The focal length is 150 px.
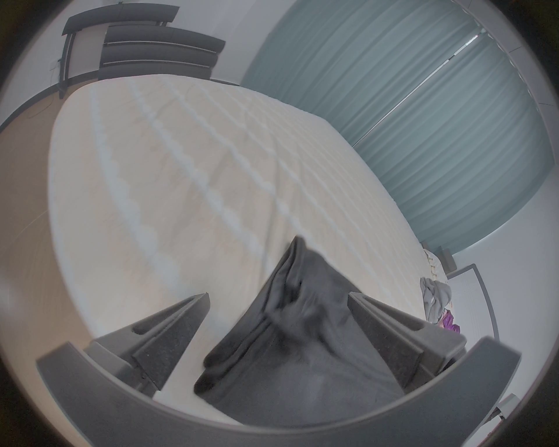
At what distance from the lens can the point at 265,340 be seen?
101mm

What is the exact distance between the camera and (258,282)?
0.135m

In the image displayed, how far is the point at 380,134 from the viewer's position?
1.130 metres

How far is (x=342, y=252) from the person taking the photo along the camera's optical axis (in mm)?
238

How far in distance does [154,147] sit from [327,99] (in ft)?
5.793

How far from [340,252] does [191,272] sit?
21.3 centimetres

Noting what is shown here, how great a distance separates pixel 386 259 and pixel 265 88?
89.37 inches

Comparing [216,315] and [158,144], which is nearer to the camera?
[216,315]

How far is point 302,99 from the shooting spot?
54.92 inches

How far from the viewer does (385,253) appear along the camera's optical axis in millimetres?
358

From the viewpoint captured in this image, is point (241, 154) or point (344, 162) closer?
point (241, 154)

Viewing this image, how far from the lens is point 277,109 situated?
1.499 ft

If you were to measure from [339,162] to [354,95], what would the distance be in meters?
1.276

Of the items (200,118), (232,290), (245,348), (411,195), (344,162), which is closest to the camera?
(245,348)

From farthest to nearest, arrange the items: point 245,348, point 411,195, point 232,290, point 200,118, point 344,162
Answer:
point 411,195, point 344,162, point 200,118, point 232,290, point 245,348

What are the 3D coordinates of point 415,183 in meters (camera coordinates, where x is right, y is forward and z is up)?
(1.327, 1.137, 0.397)

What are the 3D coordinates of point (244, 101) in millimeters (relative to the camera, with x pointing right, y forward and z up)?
(-95, 339, 335)

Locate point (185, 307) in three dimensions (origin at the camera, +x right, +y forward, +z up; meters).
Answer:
(-0.050, 0.067, -0.045)

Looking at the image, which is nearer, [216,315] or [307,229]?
[216,315]

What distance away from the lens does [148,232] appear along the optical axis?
0.324 feet

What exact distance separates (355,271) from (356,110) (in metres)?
1.624

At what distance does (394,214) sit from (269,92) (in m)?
1.993

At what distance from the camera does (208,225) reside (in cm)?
13.4
